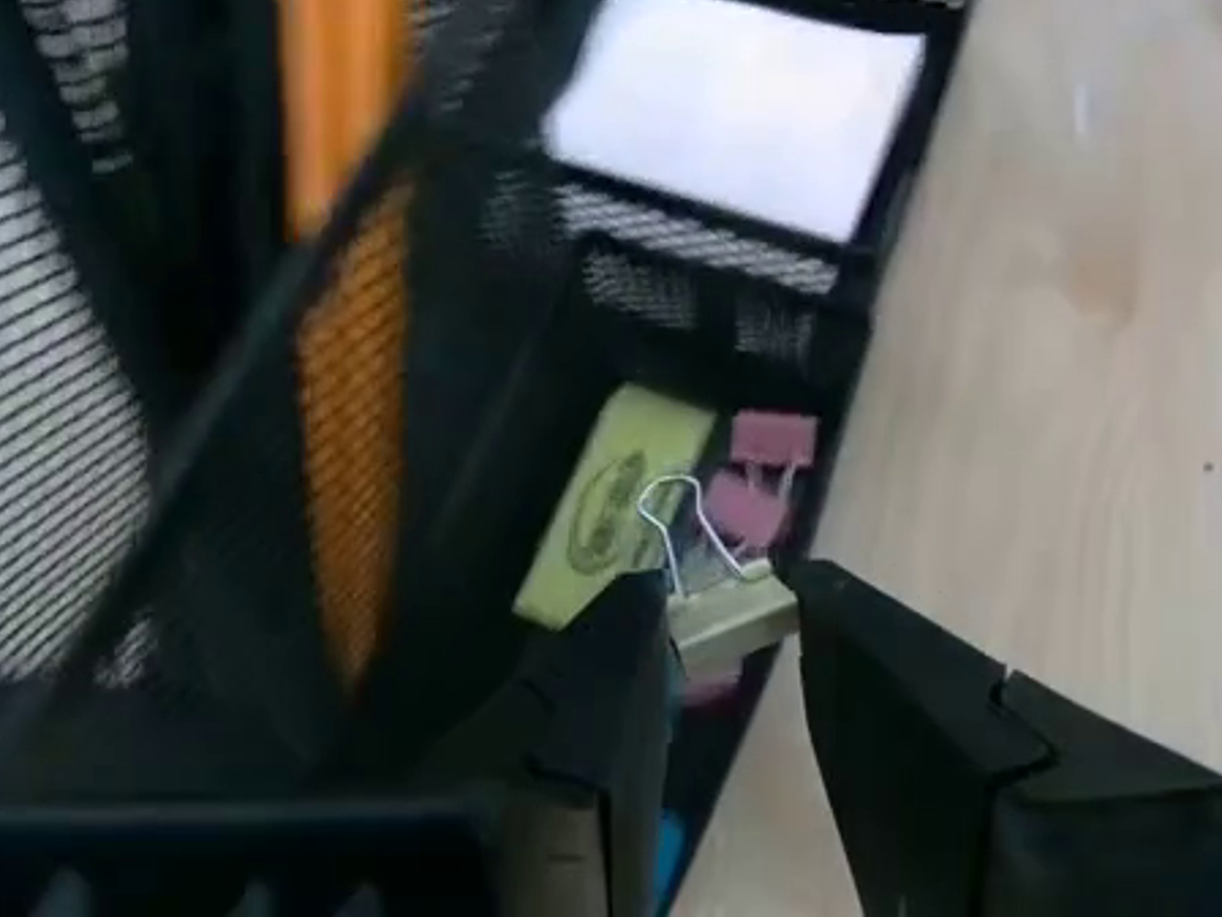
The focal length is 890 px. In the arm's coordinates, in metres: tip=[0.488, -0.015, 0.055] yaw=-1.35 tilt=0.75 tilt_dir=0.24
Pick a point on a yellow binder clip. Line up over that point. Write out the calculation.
Yellow binder clip: at (730, 619)
Spot straight below the gripper: (725, 591)
Offset right in the image: about 0.000 m
Offset up in the image: about -0.004 m
Image right, in the arm's axes = (cos(yaw), sin(yaw)) = (cos(-1.35), sin(-1.35)) = (0.219, -0.976)
Image up, in the arm's axes = (-sin(yaw), cos(yaw)) = (0.976, 0.219)
Move = offset right * image right + offset up * image up = 0.000 * (0.219, -0.976) + (-0.004) * (0.976, 0.219) = (-0.004, -0.001) m
Goal = tip + move = (0.488, -0.015) + (-0.004, -0.001) = (0.484, -0.016) m
Length of the move = sqrt((-0.004)^2 + (-0.001)^2) = 0.004 m
Lined up already (within 0.02 m)? 0.004 < 0.02, so yes
